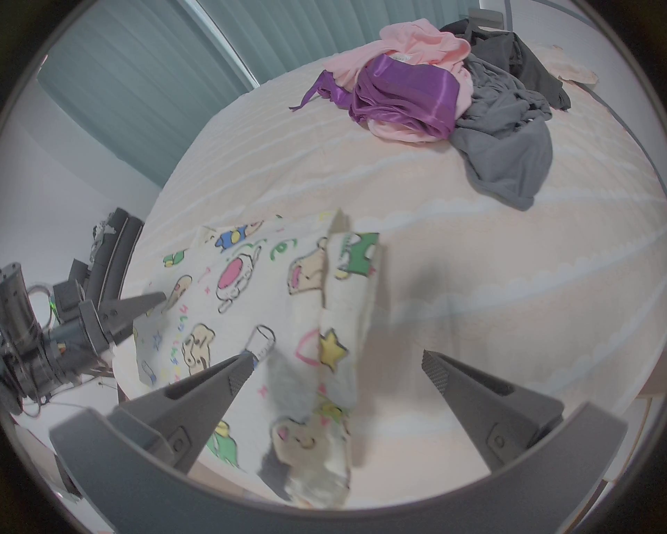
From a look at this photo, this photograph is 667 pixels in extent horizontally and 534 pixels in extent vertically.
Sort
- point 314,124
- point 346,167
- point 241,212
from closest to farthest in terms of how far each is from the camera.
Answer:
point 346,167, point 241,212, point 314,124

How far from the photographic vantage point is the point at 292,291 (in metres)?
0.109

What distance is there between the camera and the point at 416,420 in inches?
3.50

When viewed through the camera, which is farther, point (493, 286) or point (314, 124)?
point (314, 124)

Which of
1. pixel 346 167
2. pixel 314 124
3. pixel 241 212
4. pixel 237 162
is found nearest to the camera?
pixel 346 167

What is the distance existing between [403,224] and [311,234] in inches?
3.02

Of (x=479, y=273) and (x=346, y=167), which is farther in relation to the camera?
(x=346, y=167)

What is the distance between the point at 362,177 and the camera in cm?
17.5

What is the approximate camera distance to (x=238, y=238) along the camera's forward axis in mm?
165

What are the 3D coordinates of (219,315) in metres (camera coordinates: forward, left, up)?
(0.130, 0.094, -0.040)

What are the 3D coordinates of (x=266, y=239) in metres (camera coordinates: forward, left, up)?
(0.142, 0.055, 0.023)

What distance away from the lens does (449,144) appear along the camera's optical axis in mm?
151

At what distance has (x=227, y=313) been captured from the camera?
0.128 m

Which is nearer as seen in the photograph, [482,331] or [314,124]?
[482,331]

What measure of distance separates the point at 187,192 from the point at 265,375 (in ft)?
1.643

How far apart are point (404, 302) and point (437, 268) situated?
3.5 centimetres

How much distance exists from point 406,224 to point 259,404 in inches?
6.67

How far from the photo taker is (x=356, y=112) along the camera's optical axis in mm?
187

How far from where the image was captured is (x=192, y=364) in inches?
4.73

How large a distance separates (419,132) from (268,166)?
216mm

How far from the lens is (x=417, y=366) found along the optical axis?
0.103 m

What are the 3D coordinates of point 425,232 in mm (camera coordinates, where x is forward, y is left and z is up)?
(133, -74, 28)

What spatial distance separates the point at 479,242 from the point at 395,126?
15.3 centimetres
